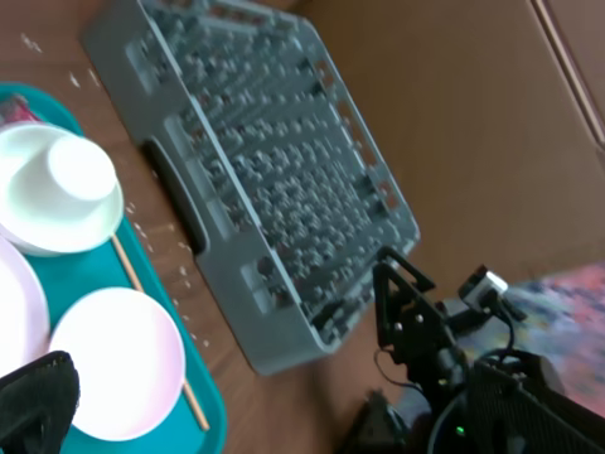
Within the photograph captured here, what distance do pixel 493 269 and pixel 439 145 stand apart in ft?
0.99

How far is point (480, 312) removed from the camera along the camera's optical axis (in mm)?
429

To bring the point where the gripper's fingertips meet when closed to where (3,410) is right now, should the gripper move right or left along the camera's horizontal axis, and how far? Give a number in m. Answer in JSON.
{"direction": "left", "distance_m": 0.044}

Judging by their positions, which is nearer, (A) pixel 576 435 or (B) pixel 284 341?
(A) pixel 576 435

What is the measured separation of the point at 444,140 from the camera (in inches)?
36.74

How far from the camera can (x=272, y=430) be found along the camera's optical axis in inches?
19.05

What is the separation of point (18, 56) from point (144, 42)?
128mm

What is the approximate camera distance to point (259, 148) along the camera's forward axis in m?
0.65

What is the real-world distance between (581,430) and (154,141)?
476 mm

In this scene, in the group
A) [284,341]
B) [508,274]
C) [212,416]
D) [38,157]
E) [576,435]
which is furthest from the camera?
[508,274]

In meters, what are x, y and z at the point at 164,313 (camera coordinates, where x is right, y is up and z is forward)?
(-0.128, -0.080, 0.370)

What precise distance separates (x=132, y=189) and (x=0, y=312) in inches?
7.57

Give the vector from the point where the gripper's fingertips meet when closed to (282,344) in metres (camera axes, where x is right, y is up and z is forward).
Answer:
(-0.015, -0.100, 0.372)

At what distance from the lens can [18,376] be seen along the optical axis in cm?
7.2

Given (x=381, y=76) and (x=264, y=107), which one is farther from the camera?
(x=381, y=76)

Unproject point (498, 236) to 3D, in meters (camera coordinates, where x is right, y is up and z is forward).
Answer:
(0.427, -0.021, 0.927)

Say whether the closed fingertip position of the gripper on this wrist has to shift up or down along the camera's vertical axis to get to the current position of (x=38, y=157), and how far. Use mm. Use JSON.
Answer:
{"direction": "up", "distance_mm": 89}

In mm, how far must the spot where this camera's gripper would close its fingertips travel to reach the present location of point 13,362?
300

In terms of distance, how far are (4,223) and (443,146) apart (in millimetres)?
858

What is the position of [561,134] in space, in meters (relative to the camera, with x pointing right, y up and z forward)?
(0.505, 0.182, 0.835)

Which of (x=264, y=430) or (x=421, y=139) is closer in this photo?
(x=264, y=430)

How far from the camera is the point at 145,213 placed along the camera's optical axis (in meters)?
0.46

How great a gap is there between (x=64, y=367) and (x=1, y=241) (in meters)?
0.29

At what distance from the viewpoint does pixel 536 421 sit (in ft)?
0.24

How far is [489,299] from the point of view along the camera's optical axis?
1.406ft

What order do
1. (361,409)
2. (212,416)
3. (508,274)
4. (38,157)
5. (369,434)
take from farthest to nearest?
(508,274), (361,409), (369,434), (212,416), (38,157)

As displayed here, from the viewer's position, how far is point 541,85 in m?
0.83
